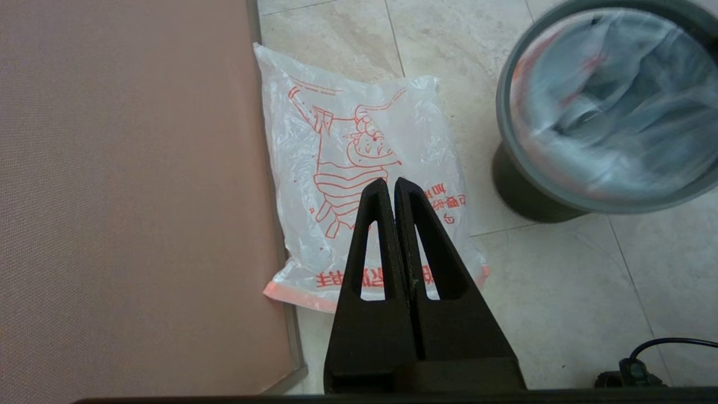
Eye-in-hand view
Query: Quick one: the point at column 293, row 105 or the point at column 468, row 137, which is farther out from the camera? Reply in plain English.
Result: Between the point at column 468, row 137 and the point at column 293, row 105, the one lying at greater depth is the point at column 468, row 137.
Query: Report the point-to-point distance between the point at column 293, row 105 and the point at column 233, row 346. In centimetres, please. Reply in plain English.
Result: Straight-line distance, the point at column 293, row 105 to the point at column 233, row 346: 36.6 centimetres.
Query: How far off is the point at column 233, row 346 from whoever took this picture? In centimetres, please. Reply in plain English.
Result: By my estimate, the point at column 233, row 346 is 43.6 centimetres from the camera.
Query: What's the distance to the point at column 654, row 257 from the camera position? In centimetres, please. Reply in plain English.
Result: From where the picture was taken, the point at column 654, row 257 is about 66.5 centimetres away.
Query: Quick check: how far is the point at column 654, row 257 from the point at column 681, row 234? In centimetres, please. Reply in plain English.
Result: The distance separating the point at column 654, row 257 and the point at column 681, row 234 is roughly 6.7 centimetres.
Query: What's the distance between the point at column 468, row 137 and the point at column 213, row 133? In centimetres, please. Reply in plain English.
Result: The 3D distance between the point at column 468, row 137 and the point at column 213, row 133 comes to 50.7 centimetres.
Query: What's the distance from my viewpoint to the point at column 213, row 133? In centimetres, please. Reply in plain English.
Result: The image puts the point at column 213, row 133 at a depth of 49.3 centimetres.
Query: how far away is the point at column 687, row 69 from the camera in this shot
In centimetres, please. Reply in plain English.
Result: In this image, the depth of the point at column 687, row 69 is roughly 47.4 centimetres.
